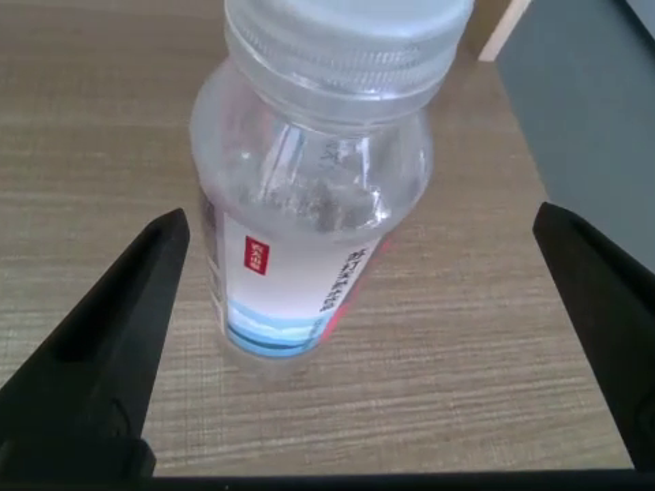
3D dist the surface at column 485, row 317 to the surface at column 459, row 111	6 in.
camera-to-surface at column 467, row 190 distance	11 in.
camera depth of the surface at column 40, row 332	8 in.
the surface at column 62, row 388 camera depth	3 in.
closer one (the surface at column 51, row 434, the surface at column 485, row 317)	The surface at column 51, row 434.
